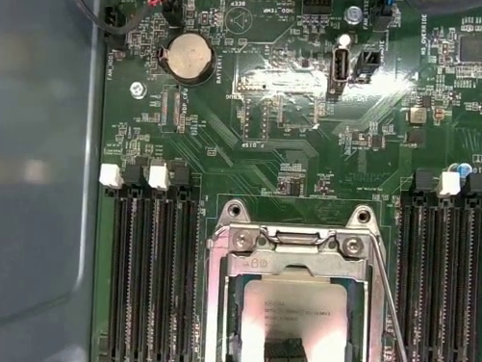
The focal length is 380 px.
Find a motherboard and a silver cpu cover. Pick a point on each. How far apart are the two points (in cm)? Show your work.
Motherboard: at (372, 127), depth: about 16.5 cm
Silver cpu cover: at (280, 280), depth: about 15.8 cm
Offset in the image plane: about 7.6 cm
Depth offset = 16.5 - 15.8 = 0.7 cm
Straight-line distance = sqrt(offset in the image plane^2 + depth offset^2) = sqrt(7.6^2 + 0.7^2) = 7.6 cm
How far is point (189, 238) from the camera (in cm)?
16.6
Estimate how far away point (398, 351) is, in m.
0.16
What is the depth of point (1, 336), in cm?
12.0
